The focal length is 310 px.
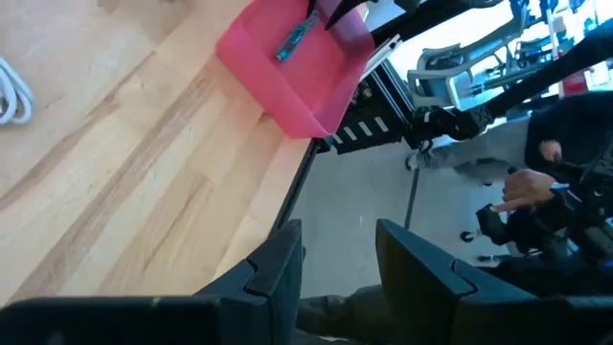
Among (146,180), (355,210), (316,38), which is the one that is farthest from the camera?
(355,210)

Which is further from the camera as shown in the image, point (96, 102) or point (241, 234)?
point (241, 234)

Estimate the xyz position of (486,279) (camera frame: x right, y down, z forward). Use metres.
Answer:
(0.037, 0.022, 0.064)

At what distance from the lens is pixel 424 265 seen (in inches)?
2.77

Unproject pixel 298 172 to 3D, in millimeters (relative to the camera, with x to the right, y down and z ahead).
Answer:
(-16, -5, 459)

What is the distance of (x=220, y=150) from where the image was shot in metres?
0.368

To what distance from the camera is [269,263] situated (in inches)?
2.85

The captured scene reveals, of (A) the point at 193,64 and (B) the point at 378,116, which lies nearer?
(A) the point at 193,64

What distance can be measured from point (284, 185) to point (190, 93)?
0.170m

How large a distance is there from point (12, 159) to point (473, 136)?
71.8 centimetres

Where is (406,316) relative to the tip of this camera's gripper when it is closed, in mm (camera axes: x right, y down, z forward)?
(15, 17, -30)

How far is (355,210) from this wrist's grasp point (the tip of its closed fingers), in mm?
1835

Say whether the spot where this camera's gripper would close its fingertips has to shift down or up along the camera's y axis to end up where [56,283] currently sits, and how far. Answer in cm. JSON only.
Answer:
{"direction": "down", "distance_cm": 6.5}

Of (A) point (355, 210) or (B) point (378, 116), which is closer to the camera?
(B) point (378, 116)

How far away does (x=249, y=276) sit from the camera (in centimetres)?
6.6

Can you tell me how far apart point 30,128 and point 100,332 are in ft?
0.957

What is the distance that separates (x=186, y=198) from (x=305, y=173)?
0.623 feet

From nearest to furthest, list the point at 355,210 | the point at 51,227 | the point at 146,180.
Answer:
the point at 51,227 → the point at 146,180 → the point at 355,210

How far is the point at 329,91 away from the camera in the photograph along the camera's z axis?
0.527 meters

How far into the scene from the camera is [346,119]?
2.448ft

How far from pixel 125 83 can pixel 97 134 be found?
2.34 inches

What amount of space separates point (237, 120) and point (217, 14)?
0.139 metres

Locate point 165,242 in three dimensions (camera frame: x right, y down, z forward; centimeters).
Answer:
(-14.2, 6.7, 30.5)

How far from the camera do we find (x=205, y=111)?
0.361m

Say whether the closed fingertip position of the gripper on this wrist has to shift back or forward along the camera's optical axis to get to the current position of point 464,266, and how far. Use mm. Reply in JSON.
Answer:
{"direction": "back", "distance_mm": 40}

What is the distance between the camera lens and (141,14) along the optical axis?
0.323m

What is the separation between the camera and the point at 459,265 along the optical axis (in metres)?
0.070
